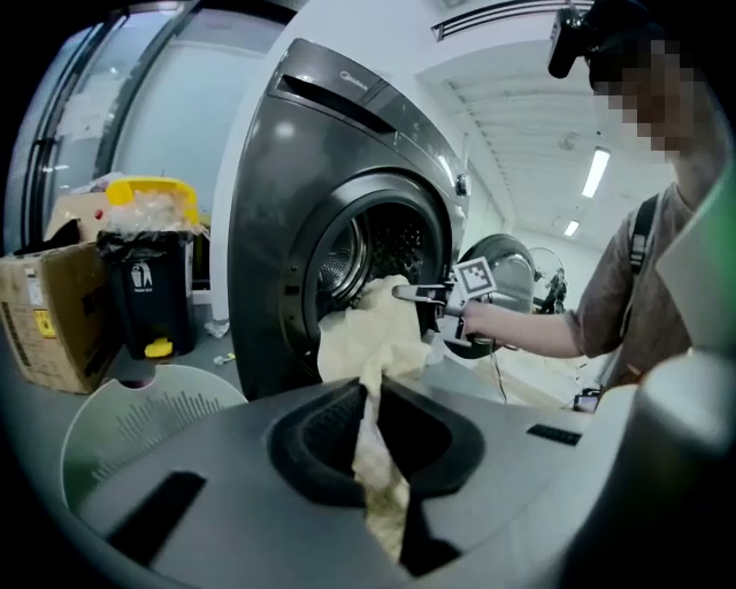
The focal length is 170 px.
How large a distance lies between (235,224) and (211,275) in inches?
36.61

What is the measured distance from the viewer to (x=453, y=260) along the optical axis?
0.498 m

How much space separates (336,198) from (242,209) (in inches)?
4.76

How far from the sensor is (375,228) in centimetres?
78.9

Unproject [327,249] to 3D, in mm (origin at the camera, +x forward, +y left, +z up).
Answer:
(242, 61, 61)

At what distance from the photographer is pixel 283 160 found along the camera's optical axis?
15.7cm

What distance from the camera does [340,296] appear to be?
33.22 inches

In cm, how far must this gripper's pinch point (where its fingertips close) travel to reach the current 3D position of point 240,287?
18.4

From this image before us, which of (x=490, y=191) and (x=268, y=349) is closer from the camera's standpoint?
(x=268, y=349)

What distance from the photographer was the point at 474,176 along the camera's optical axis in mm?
2396

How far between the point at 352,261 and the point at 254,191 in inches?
27.28

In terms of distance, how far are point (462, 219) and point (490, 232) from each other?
421.7 cm

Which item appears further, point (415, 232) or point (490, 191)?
point (490, 191)

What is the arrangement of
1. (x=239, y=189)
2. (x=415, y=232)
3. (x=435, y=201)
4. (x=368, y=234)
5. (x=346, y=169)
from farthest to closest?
(x=368, y=234) → (x=415, y=232) → (x=435, y=201) → (x=346, y=169) → (x=239, y=189)

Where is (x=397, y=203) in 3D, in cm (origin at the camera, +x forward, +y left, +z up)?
(30.4, -5.2, 16.7)

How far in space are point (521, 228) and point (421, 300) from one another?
20.029ft

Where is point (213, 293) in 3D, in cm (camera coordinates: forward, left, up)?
(77.8, 87.7, -1.6)

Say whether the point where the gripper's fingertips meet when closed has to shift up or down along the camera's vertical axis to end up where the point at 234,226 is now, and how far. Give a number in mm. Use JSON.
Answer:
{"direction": "up", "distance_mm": 124}

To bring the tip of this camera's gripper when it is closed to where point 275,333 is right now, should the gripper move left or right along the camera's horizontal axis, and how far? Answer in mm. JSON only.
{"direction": "left", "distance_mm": 142}

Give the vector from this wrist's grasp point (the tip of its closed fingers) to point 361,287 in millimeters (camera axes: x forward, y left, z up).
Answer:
(764, 48, 74)

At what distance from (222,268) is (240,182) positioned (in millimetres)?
922

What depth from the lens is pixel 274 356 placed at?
23.4cm

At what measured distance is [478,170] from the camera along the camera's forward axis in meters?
2.350

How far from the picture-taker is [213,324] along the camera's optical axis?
2.452 feet

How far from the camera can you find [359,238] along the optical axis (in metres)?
0.806

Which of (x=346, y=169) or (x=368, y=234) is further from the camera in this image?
(x=368, y=234)

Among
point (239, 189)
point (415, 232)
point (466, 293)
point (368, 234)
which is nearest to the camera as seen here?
point (239, 189)
